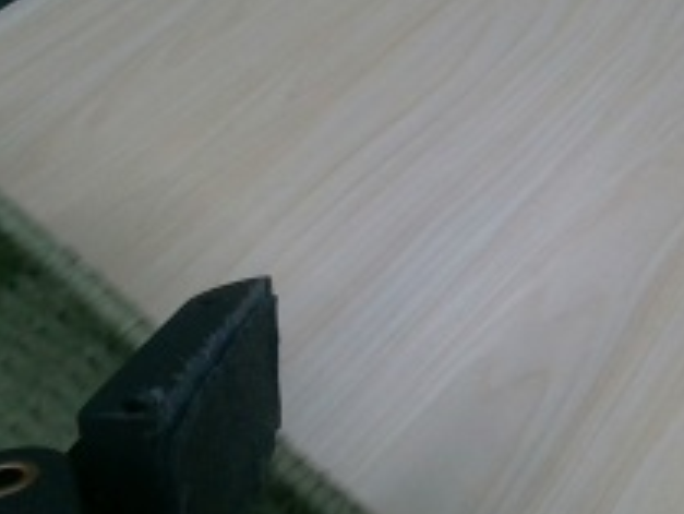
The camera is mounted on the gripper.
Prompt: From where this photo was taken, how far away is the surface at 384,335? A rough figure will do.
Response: 286 millimetres

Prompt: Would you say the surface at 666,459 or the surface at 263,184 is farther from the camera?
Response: The surface at 263,184

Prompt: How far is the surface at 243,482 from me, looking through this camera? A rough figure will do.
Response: 87 millimetres

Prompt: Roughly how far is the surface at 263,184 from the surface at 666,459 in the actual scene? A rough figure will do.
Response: 209 millimetres

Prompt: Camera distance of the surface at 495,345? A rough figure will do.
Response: 276 millimetres

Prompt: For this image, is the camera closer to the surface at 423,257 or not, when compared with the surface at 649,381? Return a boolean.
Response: False

